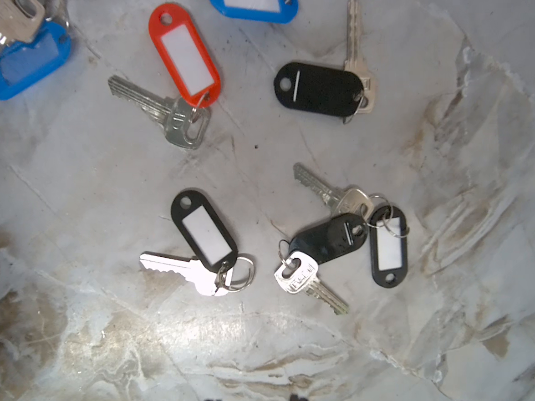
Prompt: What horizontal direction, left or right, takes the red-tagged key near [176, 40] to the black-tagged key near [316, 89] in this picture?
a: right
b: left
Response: a: right

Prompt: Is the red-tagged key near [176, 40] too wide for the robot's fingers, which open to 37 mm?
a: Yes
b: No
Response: b: No

